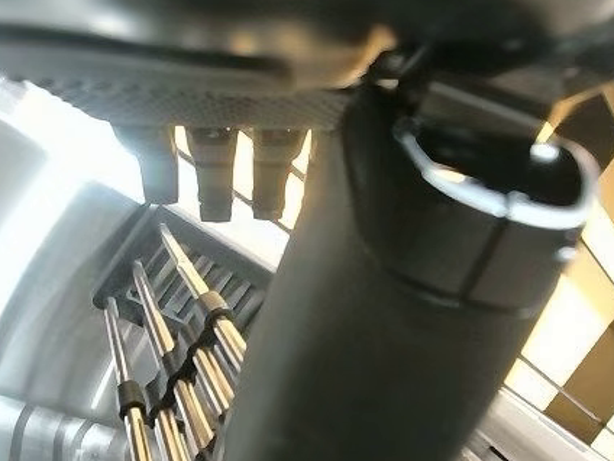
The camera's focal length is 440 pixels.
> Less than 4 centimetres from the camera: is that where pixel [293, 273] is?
No
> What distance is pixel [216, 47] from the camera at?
About 5.4 centimetres
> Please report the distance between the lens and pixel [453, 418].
About 6.0 centimetres
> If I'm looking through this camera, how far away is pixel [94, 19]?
About 5.1 centimetres
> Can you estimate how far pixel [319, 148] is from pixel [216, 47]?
About 2.1 centimetres
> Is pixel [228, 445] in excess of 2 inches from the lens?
Yes
